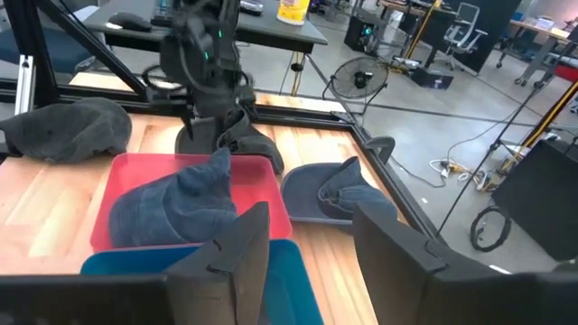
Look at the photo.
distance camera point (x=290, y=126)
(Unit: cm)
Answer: Estimated at 78.5 centimetres.
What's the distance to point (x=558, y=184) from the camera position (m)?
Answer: Estimated at 1.867 metres.
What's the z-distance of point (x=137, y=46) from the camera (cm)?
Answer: Its depth is about 93.3 centimetres.
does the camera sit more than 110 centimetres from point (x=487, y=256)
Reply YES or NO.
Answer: YES
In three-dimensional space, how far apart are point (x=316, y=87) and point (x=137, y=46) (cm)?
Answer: I get 254.2 centimetres.
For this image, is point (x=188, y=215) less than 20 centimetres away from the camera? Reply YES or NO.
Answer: NO
